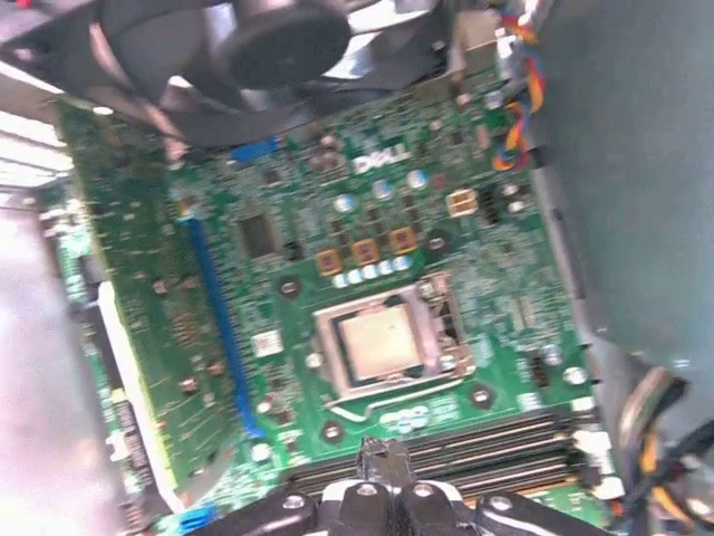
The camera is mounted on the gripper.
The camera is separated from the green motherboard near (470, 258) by 20.8 centimeters.
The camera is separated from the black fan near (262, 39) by 10.5 centimeters.
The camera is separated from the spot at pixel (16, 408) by 20.4 centimeters.
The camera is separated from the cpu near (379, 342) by 20.9 centimeters.
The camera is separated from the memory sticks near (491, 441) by 20.5 centimeters.
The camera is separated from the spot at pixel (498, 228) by 20.6 centimeters.
